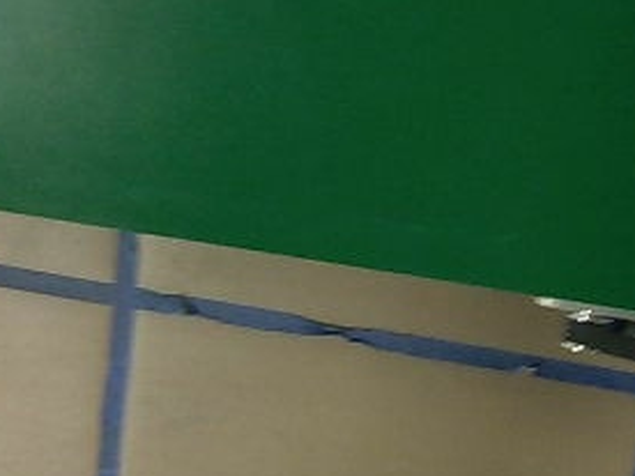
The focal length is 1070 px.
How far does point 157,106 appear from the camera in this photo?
380mm

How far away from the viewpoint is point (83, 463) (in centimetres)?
49.8

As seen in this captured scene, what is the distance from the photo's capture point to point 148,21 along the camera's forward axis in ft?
1.229

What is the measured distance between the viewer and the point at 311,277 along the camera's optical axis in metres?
0.459

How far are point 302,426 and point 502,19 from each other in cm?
21.0

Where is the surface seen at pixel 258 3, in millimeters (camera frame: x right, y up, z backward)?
(-19, 79, -368)

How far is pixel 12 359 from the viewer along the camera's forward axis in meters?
0.490

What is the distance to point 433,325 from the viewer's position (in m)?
0.456

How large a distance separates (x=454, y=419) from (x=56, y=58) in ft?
0.726

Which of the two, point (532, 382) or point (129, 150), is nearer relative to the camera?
point (129, 150)

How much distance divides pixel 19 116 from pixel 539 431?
248mm

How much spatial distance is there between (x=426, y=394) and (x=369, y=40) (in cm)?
17.1

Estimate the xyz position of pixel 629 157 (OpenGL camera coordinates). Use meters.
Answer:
(0.107, 0.028, -0.359)

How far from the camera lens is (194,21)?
372mm

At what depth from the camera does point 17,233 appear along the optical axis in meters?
0.475

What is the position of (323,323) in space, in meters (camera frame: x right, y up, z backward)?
(0.003, -0.037, -0.464)

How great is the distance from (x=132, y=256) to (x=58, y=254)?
0.032m

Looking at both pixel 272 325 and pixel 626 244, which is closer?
pixel 626 244

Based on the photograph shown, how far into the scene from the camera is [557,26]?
0.354m

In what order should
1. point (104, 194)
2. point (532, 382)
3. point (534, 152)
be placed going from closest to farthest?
point (534, 152), point (104, 194), point (532, 382)

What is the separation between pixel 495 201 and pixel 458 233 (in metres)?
0.017

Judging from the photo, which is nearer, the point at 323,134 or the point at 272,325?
the point at 323,134

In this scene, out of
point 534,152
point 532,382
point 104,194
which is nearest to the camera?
point 534,152
